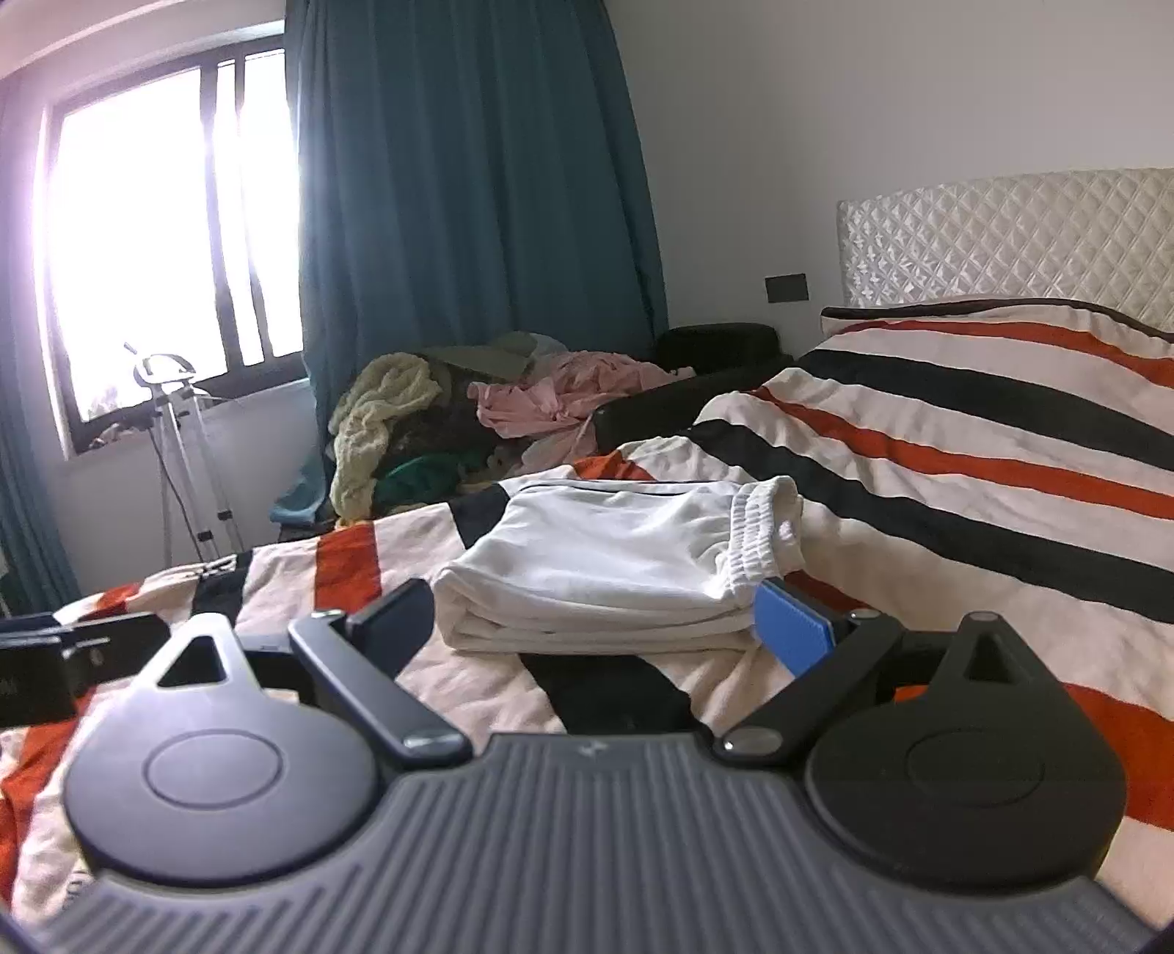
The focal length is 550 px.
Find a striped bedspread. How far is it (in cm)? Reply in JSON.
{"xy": [972, 455], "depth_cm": 61.8}
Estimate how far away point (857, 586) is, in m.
0.44
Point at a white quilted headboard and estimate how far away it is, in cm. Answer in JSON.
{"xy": [1012, 236], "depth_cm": 81.3}
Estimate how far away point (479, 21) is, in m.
1.60
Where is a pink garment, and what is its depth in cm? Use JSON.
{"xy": [556, 398], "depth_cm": 150.3}
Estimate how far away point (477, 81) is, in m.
1.65
